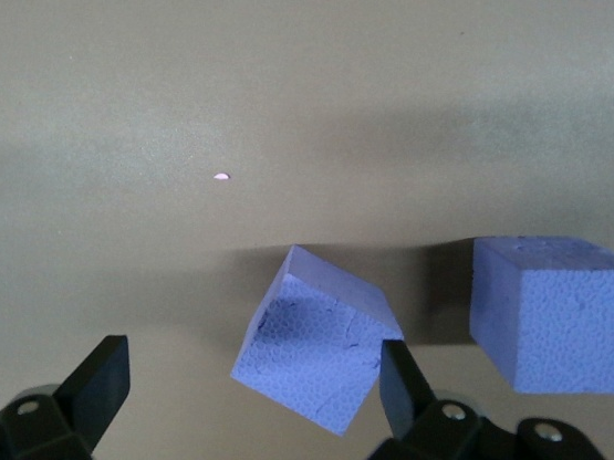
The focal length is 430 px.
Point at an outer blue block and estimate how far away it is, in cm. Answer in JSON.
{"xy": [321, 322], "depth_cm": 19.7}
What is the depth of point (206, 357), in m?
0.270
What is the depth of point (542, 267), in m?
0.191
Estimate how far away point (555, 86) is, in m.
0.233
